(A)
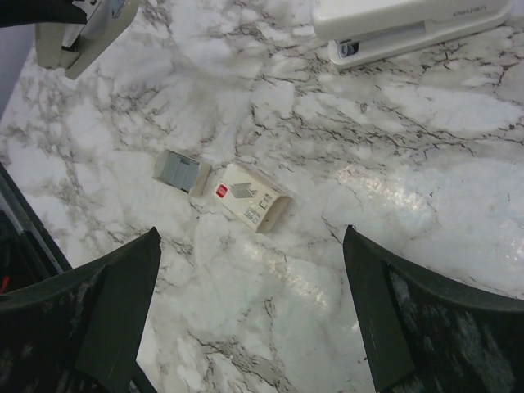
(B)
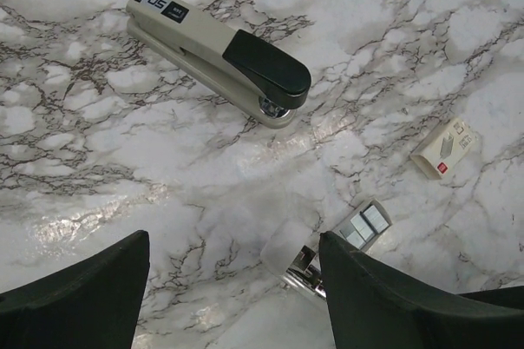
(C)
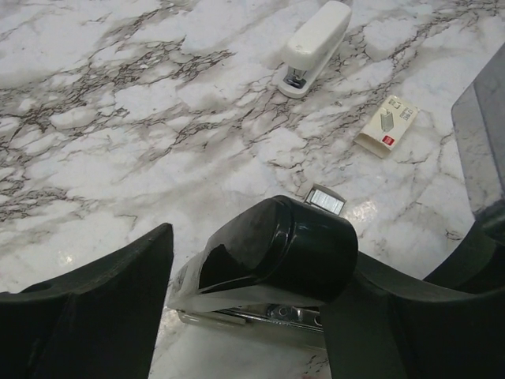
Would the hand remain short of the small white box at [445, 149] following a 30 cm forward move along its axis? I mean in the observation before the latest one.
no

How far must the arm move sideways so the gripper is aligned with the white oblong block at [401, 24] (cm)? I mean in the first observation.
Around 8.5 cm right.

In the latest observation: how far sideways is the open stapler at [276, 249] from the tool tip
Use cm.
About 1.2 cm right.

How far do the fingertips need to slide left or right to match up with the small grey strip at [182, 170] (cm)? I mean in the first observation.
Maybe 6.4 cm left.

